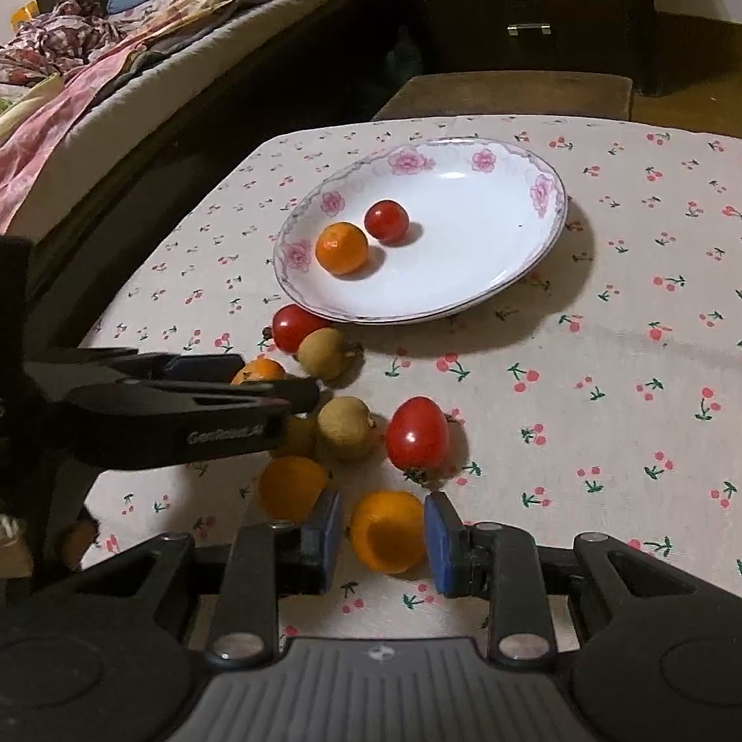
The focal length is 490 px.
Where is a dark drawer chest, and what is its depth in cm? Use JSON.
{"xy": [486, 2], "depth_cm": 77.1}
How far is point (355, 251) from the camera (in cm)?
29.5
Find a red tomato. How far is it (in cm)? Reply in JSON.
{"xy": [417, 432], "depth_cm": 21.2}
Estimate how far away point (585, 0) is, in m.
0.687
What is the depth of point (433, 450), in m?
0.209
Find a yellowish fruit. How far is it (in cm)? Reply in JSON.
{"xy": [388, 517], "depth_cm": 18.9}
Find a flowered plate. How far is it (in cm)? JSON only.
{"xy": [486, 205], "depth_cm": 30.7}
